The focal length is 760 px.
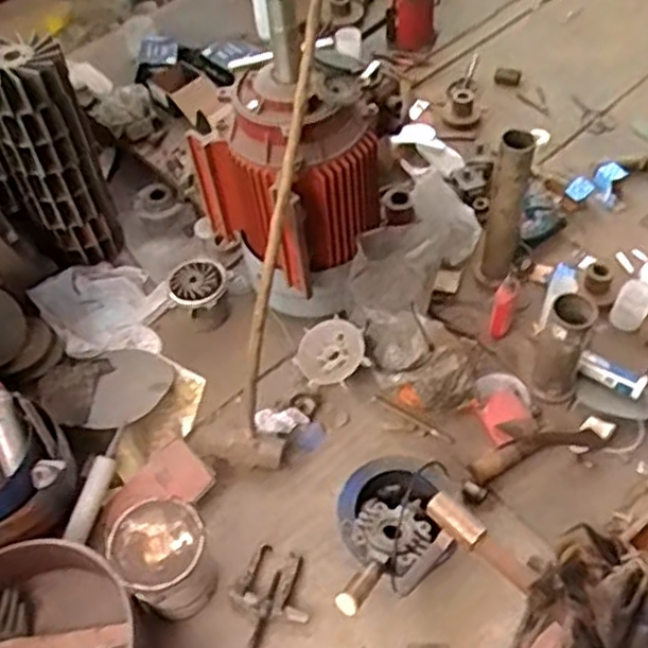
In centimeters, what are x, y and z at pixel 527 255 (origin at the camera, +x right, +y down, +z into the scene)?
(51.6, -17.5, 194.3)

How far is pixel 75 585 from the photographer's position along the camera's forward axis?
61.60 inches

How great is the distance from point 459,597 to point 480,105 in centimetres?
146.8

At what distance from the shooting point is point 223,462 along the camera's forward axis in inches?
66.17

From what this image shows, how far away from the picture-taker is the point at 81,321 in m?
1.950

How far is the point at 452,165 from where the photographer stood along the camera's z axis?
2.131 meters

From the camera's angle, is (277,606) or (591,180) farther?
(591,180)

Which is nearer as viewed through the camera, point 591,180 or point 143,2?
point 591,180

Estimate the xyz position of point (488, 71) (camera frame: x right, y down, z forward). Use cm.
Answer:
(51.6, -79.4, 239.3)

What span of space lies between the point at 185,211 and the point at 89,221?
0.913 feet

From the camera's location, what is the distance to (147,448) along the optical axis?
1.689m

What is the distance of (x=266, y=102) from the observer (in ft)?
4.990

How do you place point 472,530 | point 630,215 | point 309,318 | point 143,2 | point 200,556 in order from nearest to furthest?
point 472,530
point 200,556
point 309,318
point 630,215
point 143,2

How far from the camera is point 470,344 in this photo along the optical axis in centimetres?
180.8

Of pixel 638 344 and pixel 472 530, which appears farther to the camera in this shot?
pixel 638 344

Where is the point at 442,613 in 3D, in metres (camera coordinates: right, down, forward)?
(0.228, 0.557, 1.476)

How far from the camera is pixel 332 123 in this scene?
1487 mm

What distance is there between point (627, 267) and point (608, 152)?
0.455 metres

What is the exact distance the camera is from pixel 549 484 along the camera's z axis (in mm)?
1665

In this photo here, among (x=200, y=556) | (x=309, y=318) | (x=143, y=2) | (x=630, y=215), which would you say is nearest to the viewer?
(x=200, y=556)

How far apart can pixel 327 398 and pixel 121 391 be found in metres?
0.479

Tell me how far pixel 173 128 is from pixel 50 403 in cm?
88.3

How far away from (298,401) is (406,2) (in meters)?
1.436
